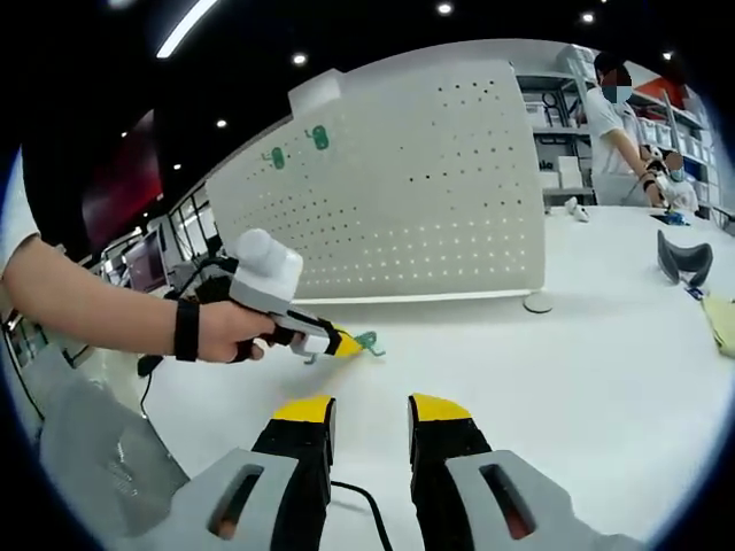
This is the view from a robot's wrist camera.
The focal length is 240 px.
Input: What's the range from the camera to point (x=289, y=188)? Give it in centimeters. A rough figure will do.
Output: 42 cm
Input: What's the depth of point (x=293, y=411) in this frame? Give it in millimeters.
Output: 82 mm
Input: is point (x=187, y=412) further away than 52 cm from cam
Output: no
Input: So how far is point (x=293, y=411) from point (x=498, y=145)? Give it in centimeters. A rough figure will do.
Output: 36 cm
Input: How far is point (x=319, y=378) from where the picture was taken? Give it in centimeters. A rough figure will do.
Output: 30 cm
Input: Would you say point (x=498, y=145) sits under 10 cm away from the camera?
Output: no
